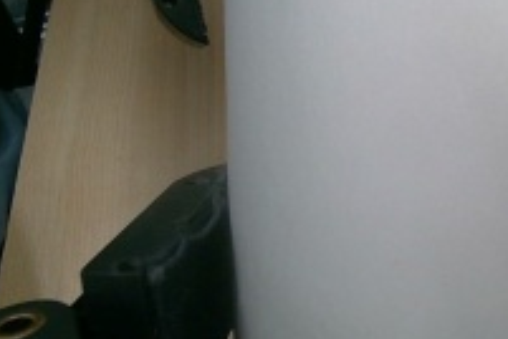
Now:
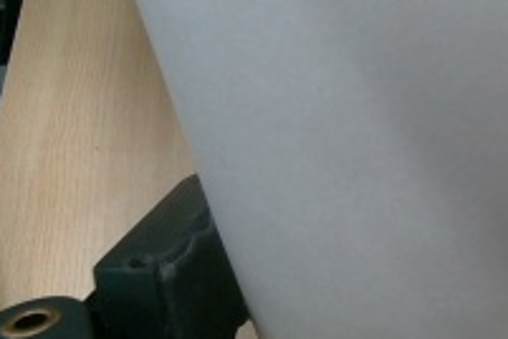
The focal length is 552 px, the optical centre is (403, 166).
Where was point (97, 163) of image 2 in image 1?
[119, 171]
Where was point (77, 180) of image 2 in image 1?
[101, 188]
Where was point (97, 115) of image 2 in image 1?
[117, 128]
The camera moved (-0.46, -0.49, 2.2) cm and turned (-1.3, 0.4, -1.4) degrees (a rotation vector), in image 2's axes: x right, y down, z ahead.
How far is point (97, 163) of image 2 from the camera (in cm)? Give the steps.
Match in image 1: (119, 171)
Lens distortion: small
With the camera's turn undone = (119, 171) rotated by (1.3, -0.4, 1.4) degrees = (114, 151)
Shift in x = 114 - 97 = 17 px
Pixels from centre = 114 - 403 = -289 px
Depth = (focal length * move right - pixels from centre * move ahead) / shift = (552 * (-0.46) - (-289) * 2.2) / 17 = (-253.92 - (-635.8)) / 17 = 381.88 / 17 = 22.5 cm
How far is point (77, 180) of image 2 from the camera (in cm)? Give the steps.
Match in image 1: (101, 188)
Lens distortion: small
With the camera's turn undone = (101, 188) rotated by (1.3, -0.4, 1.4) degrees = (96, 168)
Shift in x = 96 - 77 = 19 px
Pixels from centre = 96 - 403 = -307 px
Depth = (focal length * move right - pixels from centre * move ahead) / shift = (552 * (-0.46) - (-307) * 2.2) / 19 = (-253.92 - (-675.4)) / 19 = 421.48 / 19 = 22.2 cm
